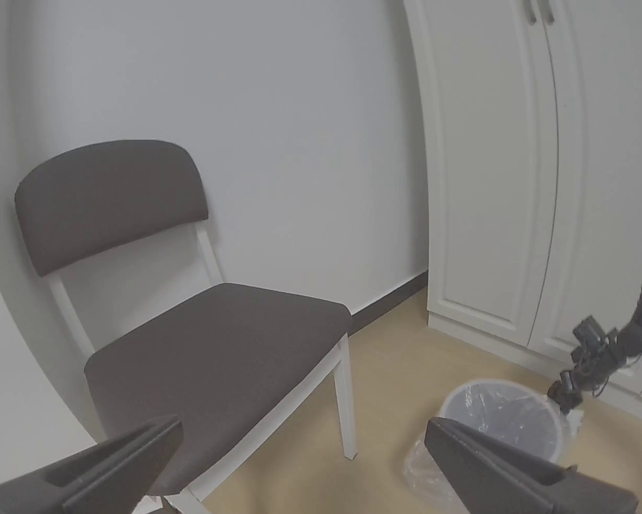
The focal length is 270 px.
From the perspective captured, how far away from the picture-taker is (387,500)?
1.467ft

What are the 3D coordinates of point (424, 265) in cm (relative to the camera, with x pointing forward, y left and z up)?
(135.6, -53.4, -3.9)

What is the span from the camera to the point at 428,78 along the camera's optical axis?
2.405 feet

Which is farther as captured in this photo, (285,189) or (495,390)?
(285,189)

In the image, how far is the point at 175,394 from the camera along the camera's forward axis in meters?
0.280

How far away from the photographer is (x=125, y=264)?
530mm

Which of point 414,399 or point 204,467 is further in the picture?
point 414,399

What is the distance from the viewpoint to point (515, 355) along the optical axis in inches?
30.26

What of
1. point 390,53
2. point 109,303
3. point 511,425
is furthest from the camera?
point 390,53

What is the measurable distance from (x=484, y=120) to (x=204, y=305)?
85.6 centimetres

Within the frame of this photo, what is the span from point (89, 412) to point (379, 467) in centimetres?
64.4

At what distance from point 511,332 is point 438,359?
26.6 cm

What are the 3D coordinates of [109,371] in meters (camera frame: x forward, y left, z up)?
(0.331, 0.342, -0.178)

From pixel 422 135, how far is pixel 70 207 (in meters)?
1.288

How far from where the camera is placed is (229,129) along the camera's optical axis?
644 millimetres

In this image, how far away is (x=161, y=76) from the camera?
511mm

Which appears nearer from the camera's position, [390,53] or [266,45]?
[266,45]

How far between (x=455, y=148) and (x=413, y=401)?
0.769m

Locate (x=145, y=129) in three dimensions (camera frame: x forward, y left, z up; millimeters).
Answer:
(517, 394, 303)

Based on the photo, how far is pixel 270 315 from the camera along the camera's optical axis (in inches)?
17.48

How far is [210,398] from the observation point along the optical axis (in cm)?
27.2

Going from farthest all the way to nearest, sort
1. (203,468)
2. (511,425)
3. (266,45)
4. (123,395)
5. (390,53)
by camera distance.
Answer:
1. (390,53)
2. (266,45)
3. (511,425)
4. (123,395)
5. (203,468)

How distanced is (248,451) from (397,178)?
107.5 centimetres
